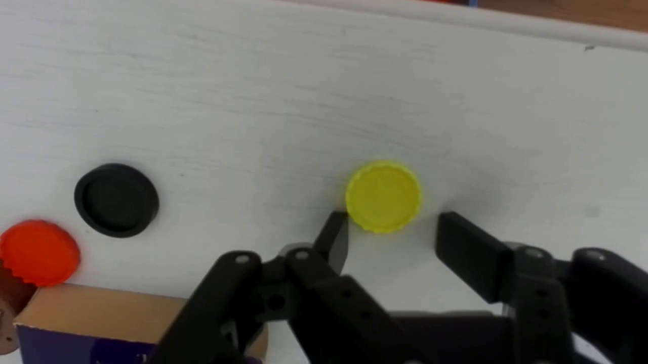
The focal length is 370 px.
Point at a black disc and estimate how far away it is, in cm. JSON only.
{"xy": [115, 193], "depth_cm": 15.5}
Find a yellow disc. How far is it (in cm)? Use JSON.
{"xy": [383, 188], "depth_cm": 15.6}
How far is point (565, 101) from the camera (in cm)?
14.5
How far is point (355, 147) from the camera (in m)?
0.152
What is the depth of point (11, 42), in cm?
13.7
